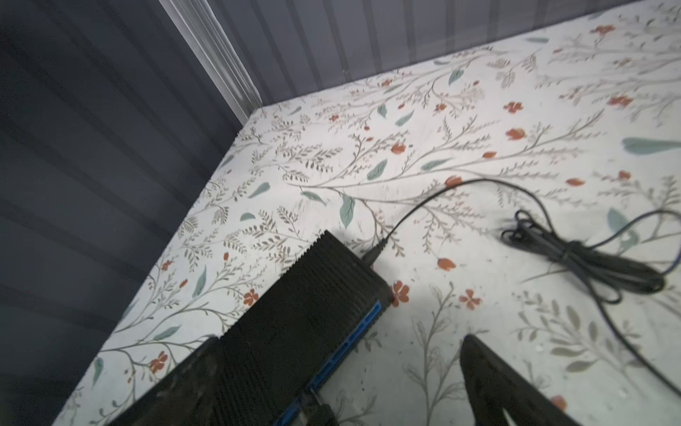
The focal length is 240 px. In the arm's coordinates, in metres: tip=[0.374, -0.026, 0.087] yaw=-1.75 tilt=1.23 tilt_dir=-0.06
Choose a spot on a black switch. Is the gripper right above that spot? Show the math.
Black switch: at (306, 306)
Going straight down, the gripper lands at: (377, 385)
Error right in the image: about -0.038 m
Error up in the image: about 0.040 m
Image right, in the arm's axes = (cos(yaw), sin(yaw)) = (cos(-1.75), sin(-1.75)) = (-0.178, -0.984)
Image up, in the arm's axes = (-sin(yaw), cos(yaw)) = (0.984, -0.178)
Move = error right * image right + error up * image up = -0.038 * (-0.178, -0.984) + 0.040 * (0.984, -0.178) = (0.046, 0.030) m
New position = tip + move = (0.374, -0.026) + (0.046, 0.030) = (0.420, 0.004) m
Length of the move = sqrt(0.046^2 + 0.030^2) = 0.055 m
Lined up (within 0.02 m)? 0.055 >= 0.02, so no
